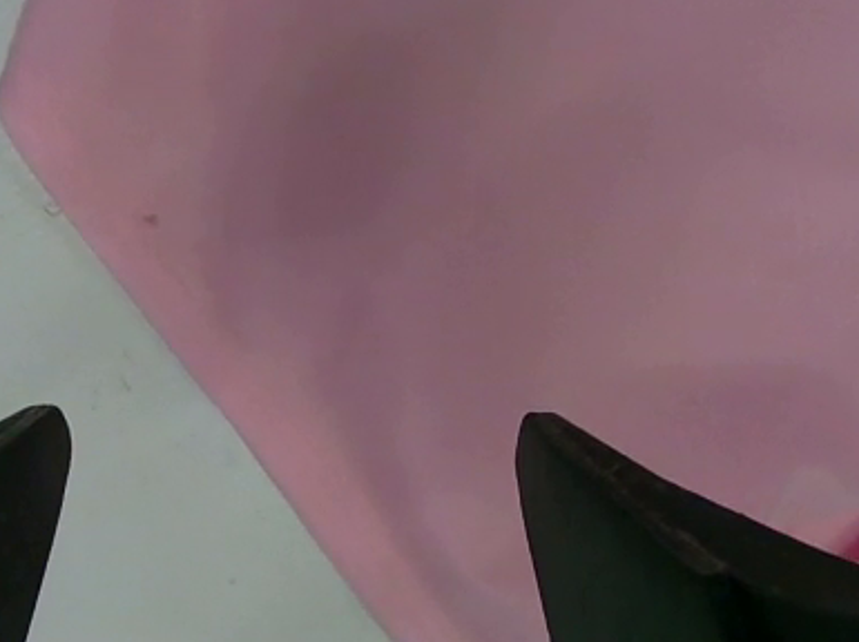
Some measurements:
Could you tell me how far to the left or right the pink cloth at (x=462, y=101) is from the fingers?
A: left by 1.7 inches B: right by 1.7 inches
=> B: right by 1.7 inches
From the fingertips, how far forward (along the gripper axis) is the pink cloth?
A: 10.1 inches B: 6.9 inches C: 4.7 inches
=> C: 4.7 inches
